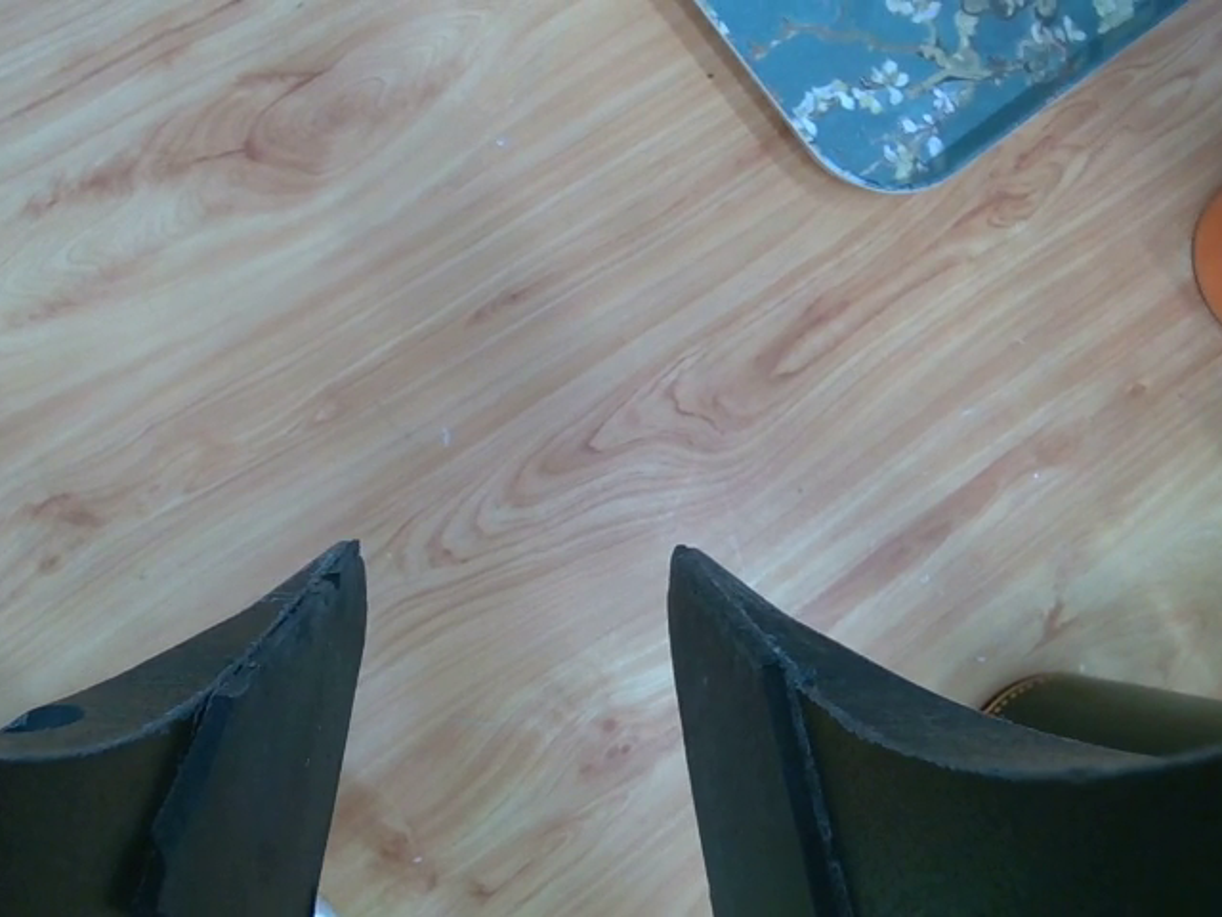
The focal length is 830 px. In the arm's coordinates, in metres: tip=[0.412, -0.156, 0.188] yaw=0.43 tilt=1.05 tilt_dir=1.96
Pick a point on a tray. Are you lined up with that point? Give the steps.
Tray: pixel (904, 81)
Where the gripper would land if lowered straight down: (483, 580)
Gap right in the image ≈ 0.180 m
Gap up in the image ≈ 0.220 m
Image right, in the arm's axes = (cos(yaw), sin(yaw)) = (cos(0.43), sin(0.43)) = (0.909, 0.417)
Image up, in the arm's axes = (-sin(yaw), cos(yaw)) = (-0.417, 0.909)
Move = gap right × image right + gap up × image up = 0.180 × (0.909, 0.417) + 0.220 × (-0.417, 0.909) = (0.072, 0.275) m
Goal = tip + move = (0.412, -0.156) + (0.072, 0.275) = (0.484, 0.119) m
Length of the move = √(0.072² + 0.275²) = 0.284 m
Lined up (within 0.02 m)? 0.284 ≥ 0.02, so no
